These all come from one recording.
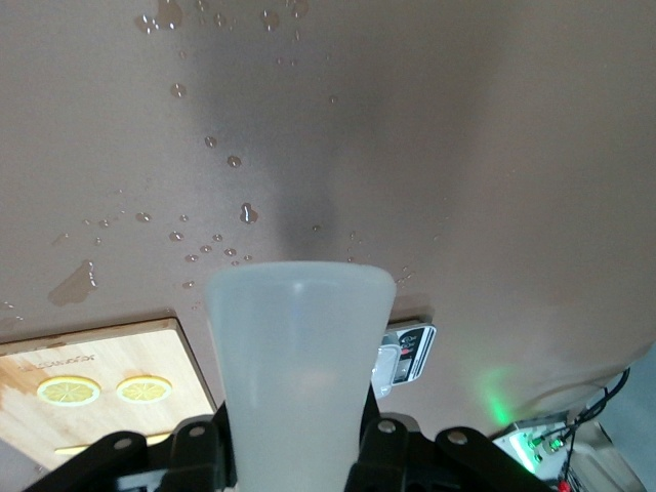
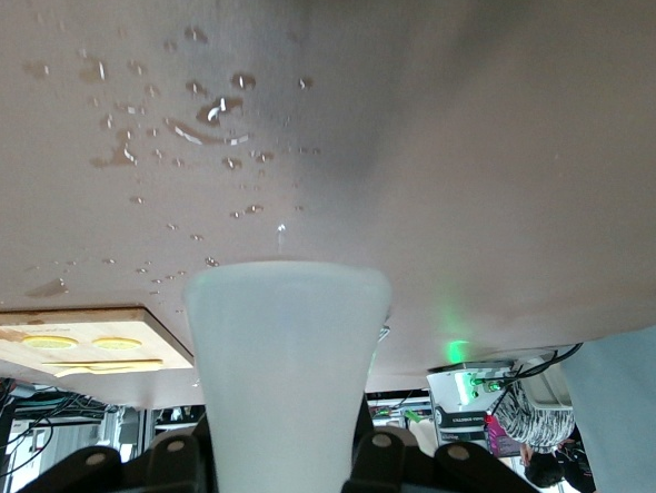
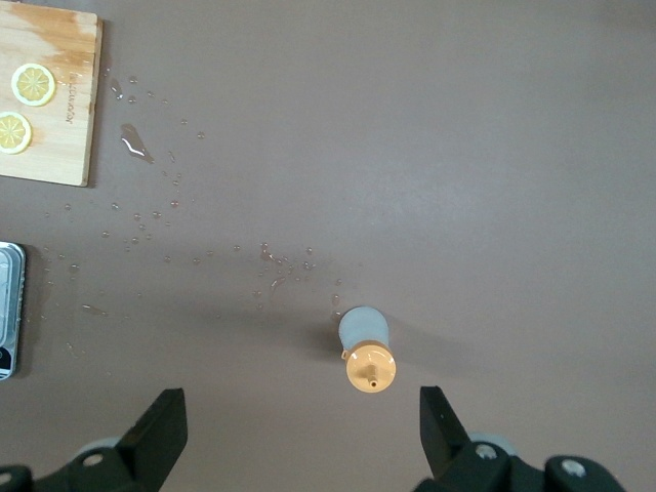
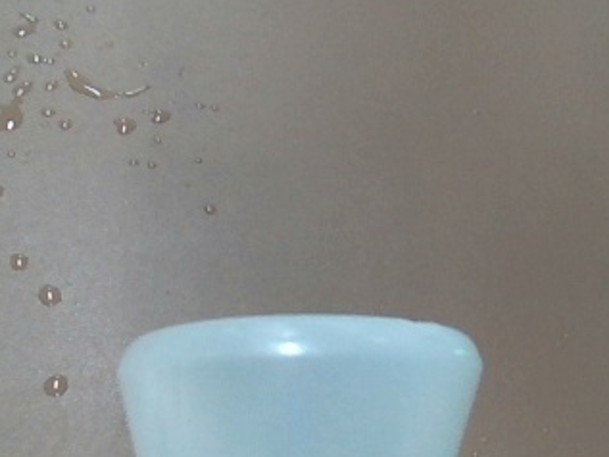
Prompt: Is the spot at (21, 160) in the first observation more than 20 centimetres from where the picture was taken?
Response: yes

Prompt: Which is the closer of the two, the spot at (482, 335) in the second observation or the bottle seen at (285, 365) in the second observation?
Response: The bottle seen at (285, 365) in the second observation is nearer.

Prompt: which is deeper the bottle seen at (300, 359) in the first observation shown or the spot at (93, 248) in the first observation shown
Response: The spot at (93, 248) in the first observation shown.

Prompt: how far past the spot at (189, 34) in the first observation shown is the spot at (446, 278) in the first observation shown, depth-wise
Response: About 23.1 centimetres further away.

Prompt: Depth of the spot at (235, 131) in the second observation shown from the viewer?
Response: About 21.8 centimetres.

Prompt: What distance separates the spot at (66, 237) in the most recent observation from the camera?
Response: 36.7 centimetres from the camera.

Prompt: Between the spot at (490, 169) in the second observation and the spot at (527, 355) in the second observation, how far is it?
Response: Looks like 96.0 centimetres.

